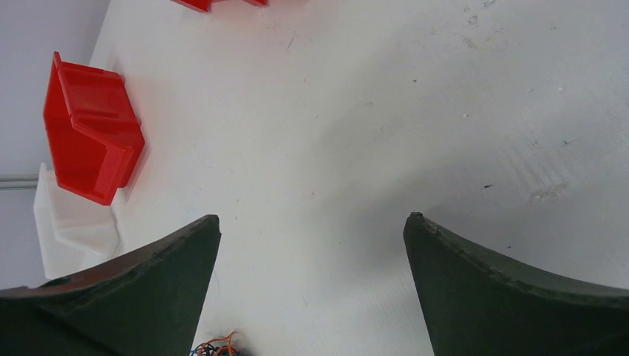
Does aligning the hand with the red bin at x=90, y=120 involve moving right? No
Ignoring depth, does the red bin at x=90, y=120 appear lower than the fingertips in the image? No
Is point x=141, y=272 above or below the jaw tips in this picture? Below
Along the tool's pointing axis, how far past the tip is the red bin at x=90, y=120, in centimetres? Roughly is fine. 22 cm
